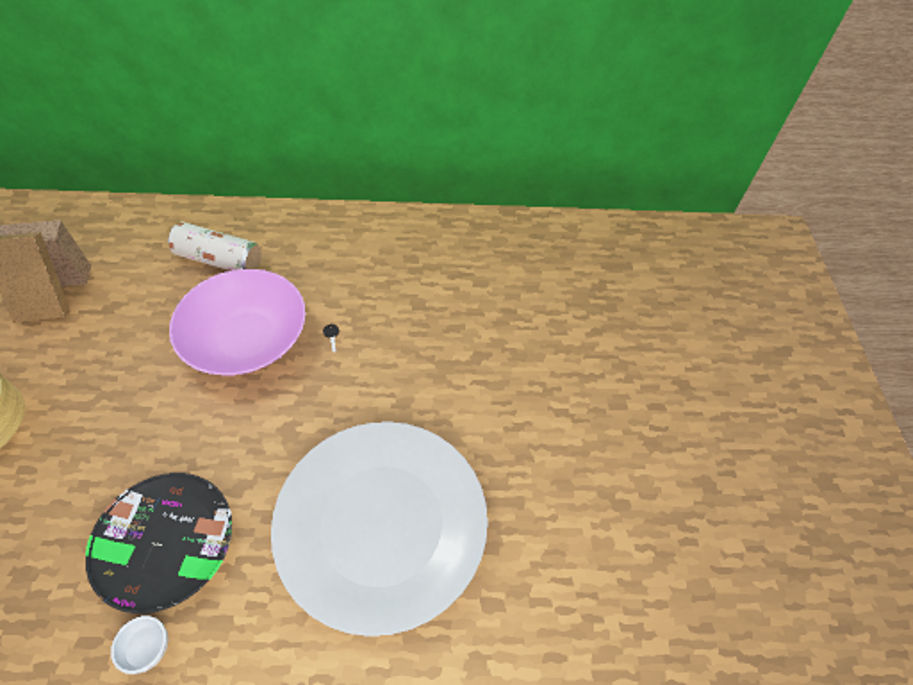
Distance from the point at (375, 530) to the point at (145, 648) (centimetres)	26.9
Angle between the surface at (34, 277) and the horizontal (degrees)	62
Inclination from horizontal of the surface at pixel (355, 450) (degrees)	22
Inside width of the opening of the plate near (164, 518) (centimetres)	15.6
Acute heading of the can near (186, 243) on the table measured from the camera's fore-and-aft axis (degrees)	75
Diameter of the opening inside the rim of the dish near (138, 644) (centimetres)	4.9
